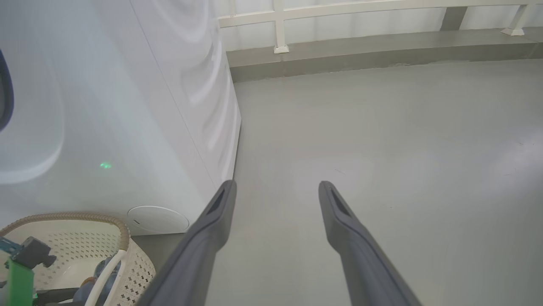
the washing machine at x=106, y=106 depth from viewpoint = 22.6 centimetres
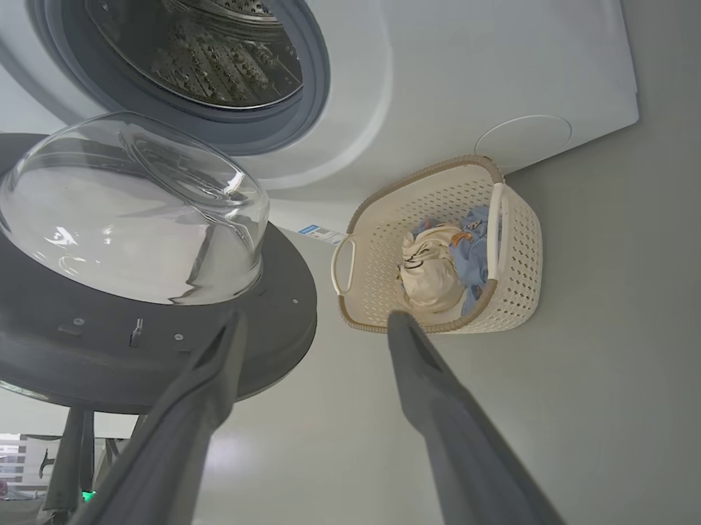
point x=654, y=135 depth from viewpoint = 46.2 centimetres
